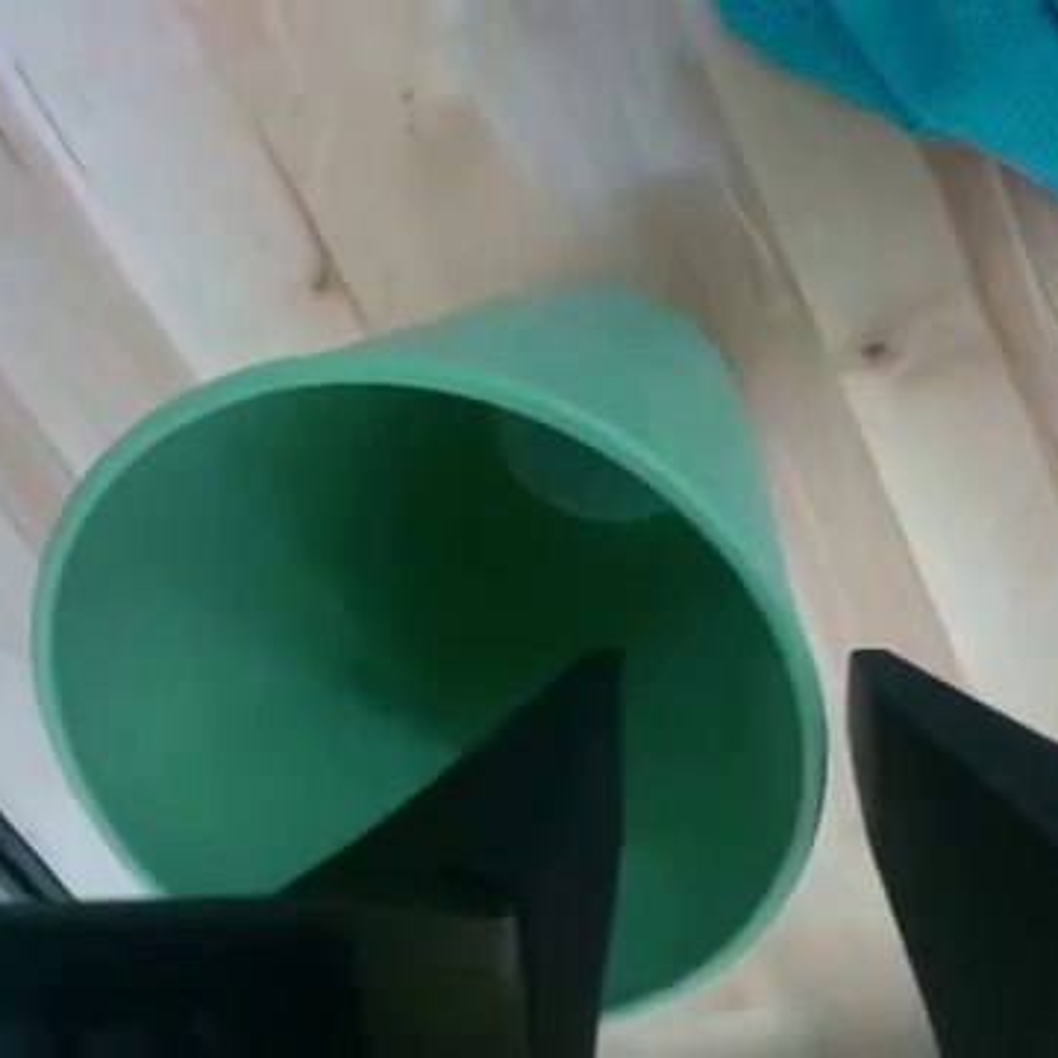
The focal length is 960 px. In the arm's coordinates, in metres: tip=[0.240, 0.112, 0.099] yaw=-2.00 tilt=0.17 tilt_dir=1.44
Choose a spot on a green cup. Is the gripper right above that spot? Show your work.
Green cup: at (321, 648)
Where the gripper would land: (797, 411)
Error right in the picture ≈ -0.070 m
Error up in the picture ≈ -0.017 m
Picture right, in the arm's axes = (cos(yaw), sin(yaw)) = (cos(-2.00), sin(-2.00)) = (-0.416, -0.909)
Picture up, in the arm's axes = (-sin(yaw), cos(yaw)) = (0.909, -0.416)
Move = error right · picture right + error up · picture up = -0.070 · (-0.416, -0.909) + (-0.017) · (0.909, -0.416) = (0.014, 0.071) m
New position = tip + move = (0.240, 0.112) + (0.014, 0.071) = (0.254, 0.183) m
Length of the move = √(0.014² + 0.071²) = 0.072 m
Lined up (within 0.02 m)? 0.072 ≥ 0.02, so no
